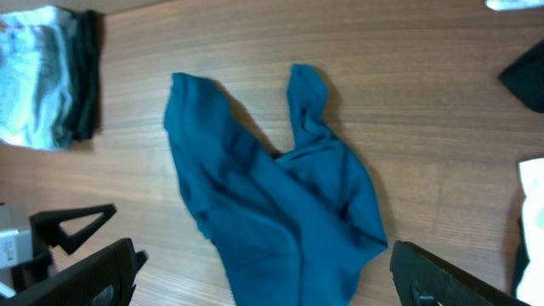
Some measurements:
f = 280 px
**Question:** how much do i slide the jaws over and up or down so they're lined up on the black garment at (522, 76)
**Answer:** 0.287 m to the right; 0.020 m up.

**Question:** The distance from the gripper fingertips to the blue cloth at (284, 209) is what?
**Answer:** ~0.290 m.

**Question:** If the gripper moves 0.3 m in the direction it points, is it still short of the black garment at (522, 76), or not?
**Answer:** No.

